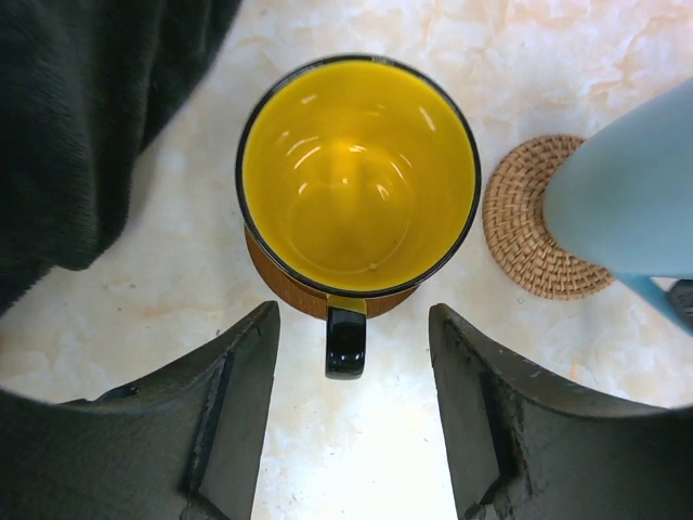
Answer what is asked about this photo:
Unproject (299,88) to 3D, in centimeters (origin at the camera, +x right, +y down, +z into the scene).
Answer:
(-2.0, -6.4, 15.7)

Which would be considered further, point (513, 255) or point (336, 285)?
point (513, 255)

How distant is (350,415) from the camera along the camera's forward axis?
0.785ft

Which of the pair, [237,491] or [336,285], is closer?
[237,491]

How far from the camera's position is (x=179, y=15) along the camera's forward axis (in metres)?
0.185

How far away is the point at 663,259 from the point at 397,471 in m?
0.172

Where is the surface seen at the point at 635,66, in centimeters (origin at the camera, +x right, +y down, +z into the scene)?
(17.9, -12.3, 26.5)

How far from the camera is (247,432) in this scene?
10.7 cm

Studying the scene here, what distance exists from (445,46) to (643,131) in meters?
0.139

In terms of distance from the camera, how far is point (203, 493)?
7.6 cm

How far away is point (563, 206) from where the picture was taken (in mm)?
208

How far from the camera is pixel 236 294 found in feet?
0.777

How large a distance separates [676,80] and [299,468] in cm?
33.2

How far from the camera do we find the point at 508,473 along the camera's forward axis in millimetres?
73

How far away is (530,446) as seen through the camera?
0.064m

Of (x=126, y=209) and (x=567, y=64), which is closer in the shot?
(x=126, y=209)

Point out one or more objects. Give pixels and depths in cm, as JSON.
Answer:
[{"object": "yellow-orange cup", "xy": [357, 174], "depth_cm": 23.0}, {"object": "brown wooden coaster", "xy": [279, 284], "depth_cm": 23.0}, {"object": "woven coaster", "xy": [525, 232], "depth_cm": 24.8}]

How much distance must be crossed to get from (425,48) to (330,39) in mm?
57
